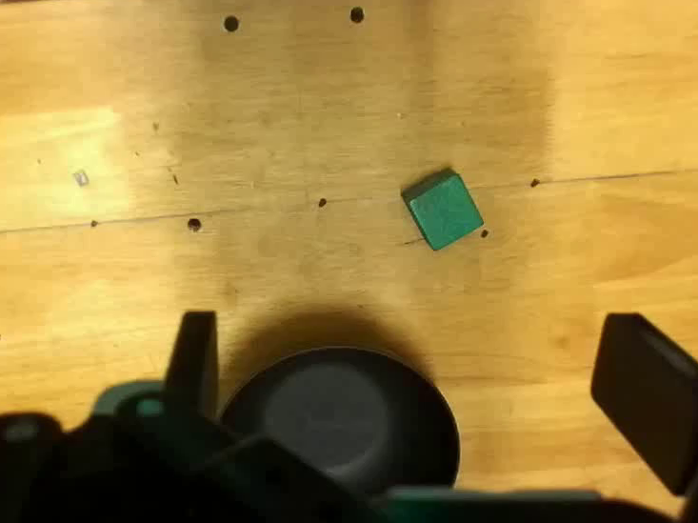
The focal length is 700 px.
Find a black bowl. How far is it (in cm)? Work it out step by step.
Pixel: (334, 416)
Endpoints: (262, 370), (459, 465)
Span in pixels = sqrt((459 - 262)^2 + (465 - 370)^2) = 219 px
Real span: about 16.3 cm
Distance = focal length * real span / span in pixels = 700 * 16.3 / 219 = 52.1 cm
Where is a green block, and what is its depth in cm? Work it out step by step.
Pixel: (445, 210)
Endpoints: (425, 176), (459, 240)
Span in pixels = sqrt((459 - 425)^2 + (240 - 176)^2) = 72 px
Real span: about 5.0 cm
Distance = focal length * real span / span in pixels = 700 * 5.0 / 72 = 48.6 cm
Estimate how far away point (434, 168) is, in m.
0.48
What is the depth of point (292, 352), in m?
0.52
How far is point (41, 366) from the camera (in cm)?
52.7
